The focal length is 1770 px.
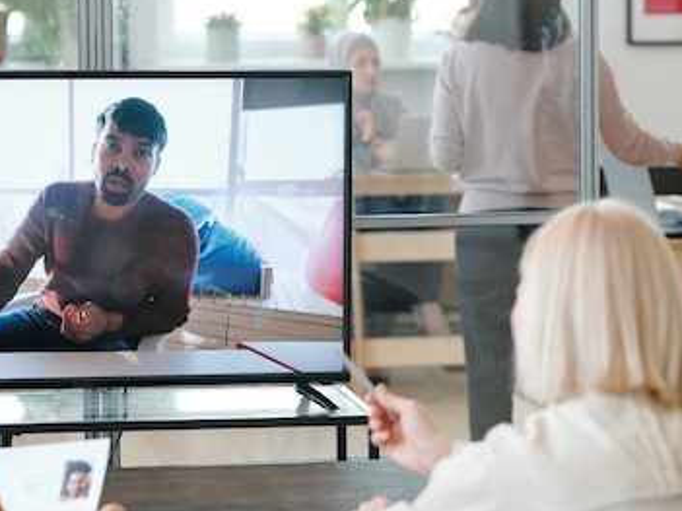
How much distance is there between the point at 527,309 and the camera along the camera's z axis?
5.56 ft

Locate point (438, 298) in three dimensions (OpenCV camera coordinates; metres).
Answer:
(0.21, 0.09, 3.76)

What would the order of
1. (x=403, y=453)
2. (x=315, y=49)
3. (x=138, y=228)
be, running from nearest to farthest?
(x=403, y=453) → (x=138, y=228) → (x=315, y=49)

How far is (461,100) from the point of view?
11.3ft

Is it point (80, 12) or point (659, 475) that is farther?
point (80, 12)

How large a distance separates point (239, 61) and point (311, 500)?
5.41ft

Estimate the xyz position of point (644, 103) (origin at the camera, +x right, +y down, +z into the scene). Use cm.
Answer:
(131, -66, 766)

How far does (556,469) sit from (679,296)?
202 millimetres

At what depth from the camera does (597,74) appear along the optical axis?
3364 mm

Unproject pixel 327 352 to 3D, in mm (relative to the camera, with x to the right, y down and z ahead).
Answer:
(-22, 158, 2884)

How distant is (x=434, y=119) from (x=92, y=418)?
1081mm

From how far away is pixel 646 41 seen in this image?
25.0ft

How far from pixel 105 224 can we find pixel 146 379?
258 millimetres

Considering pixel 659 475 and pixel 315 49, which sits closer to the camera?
pixel 659 475

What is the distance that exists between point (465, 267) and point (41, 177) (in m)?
1.00

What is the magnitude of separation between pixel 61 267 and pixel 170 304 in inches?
7.2

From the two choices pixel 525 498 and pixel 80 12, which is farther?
pixel 80 12

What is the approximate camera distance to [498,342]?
3536 mm

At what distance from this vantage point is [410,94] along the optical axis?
12.7ft

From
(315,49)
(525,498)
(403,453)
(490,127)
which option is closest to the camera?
(525,498)

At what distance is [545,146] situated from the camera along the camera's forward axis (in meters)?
3.39

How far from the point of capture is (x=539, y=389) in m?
1.71

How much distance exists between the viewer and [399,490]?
7.62 ft
